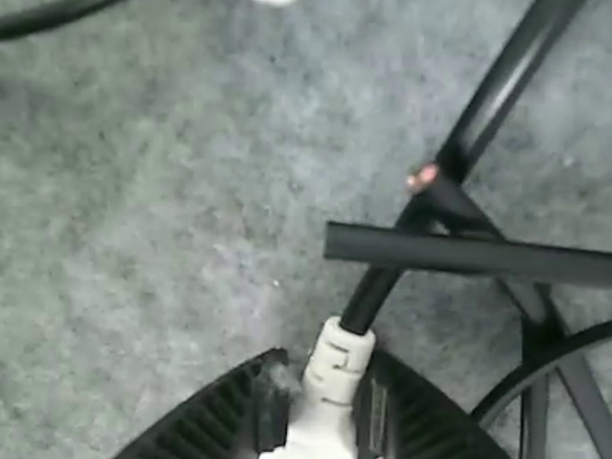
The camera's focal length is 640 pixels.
Q1. Tell me the distance from the viewpoint to point column 20, row 444. Measure in cm. A rough figure will do. Spell it out.
A1. Fourteen centimetres.

Q2. Tell me the distance from the viewpoint to point column 337, row 370. Measure in cm. A rough figure will do. Spell it out.
A2. Twelve centimetres.

Q3. Tell me the distance from the viewpoint to point column 65, row 57. Measure in cm. A rough figure will do. Spell it out.
A3. Twelve centimetres.

Q4. Tell me the distance from the viewpoint to point column 591, row 26. Measure in cm. A rough figure will do. Spell it out.
A4. Eleven centimetres.

Q5. Tell me the distance from the viewpoint to point column 409, row 394. Measure in cm. A rough figure will do. Spell it out.
A5. Eleven centimetres.

Q6. Tell me the distance from the viewpoint to point column 262, row 64. Measure in cm. A rough figure will do. Spell it out.
A6. Twelve centimetres.

Q7. How far does point column 407, row 89 lie from the point of view of this shot in cm? A rough figure will do. Spell it out.
A7. Twelve centimetres.

Q8. I'm wondering how far point column 20, row 444 is from point column 409, row 394. Measure in cm. A rough figure will do. Spell it out.
A8. Eight centimetres.

